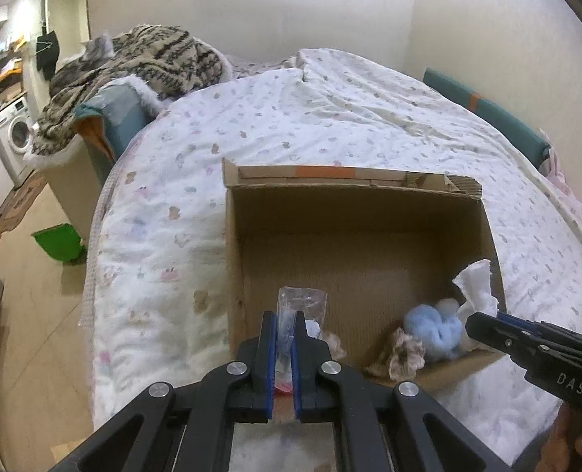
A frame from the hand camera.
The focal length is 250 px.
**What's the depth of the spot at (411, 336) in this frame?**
I'd say 221 mm.

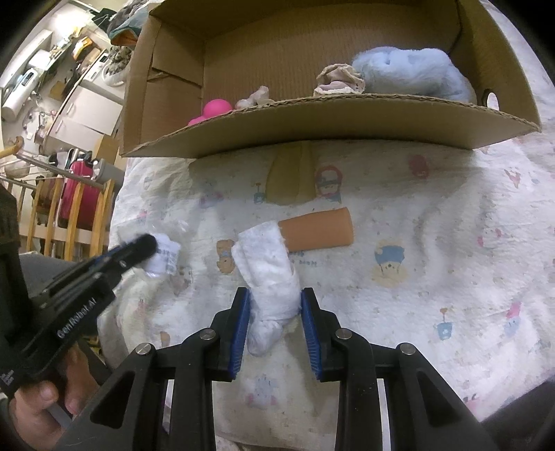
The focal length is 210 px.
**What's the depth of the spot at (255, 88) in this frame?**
I'd say 174 mm.

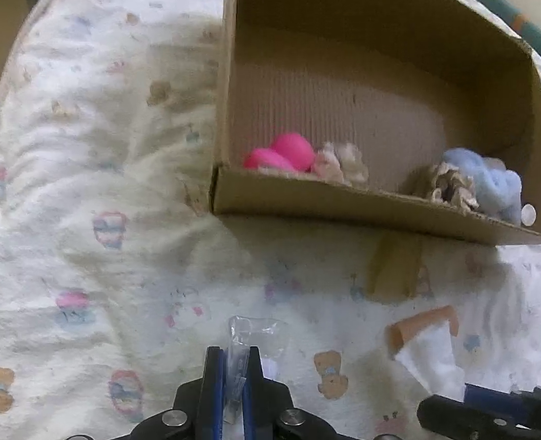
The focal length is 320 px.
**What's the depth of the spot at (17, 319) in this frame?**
I'd say 129 mm.

